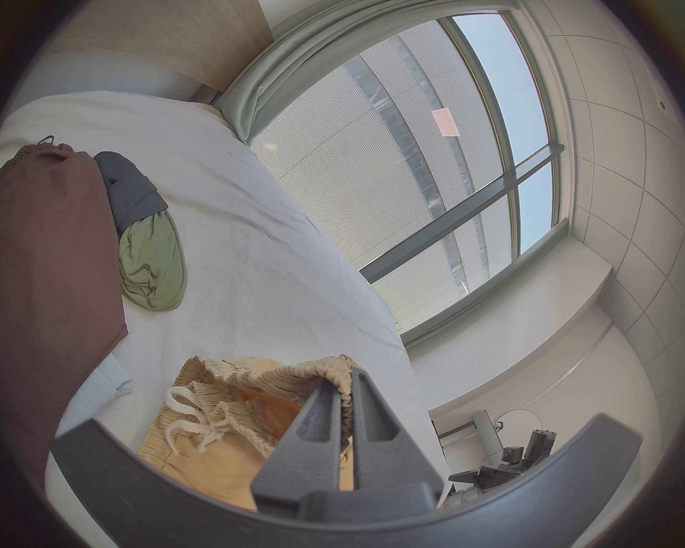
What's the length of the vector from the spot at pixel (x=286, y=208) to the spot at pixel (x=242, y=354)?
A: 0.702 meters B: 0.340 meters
A
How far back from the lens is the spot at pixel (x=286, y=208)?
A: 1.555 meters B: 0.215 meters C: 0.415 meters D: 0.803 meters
D
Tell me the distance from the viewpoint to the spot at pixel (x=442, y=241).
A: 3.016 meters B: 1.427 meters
B
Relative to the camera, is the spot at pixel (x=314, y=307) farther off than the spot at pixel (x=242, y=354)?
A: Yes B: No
A
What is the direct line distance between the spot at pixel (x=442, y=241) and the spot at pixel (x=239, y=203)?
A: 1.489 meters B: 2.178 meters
A
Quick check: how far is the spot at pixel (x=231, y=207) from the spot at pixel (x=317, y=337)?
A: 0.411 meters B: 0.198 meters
A
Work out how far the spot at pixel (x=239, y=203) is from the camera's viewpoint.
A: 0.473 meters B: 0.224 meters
A
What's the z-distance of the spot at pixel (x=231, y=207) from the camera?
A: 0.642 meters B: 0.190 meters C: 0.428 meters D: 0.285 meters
C
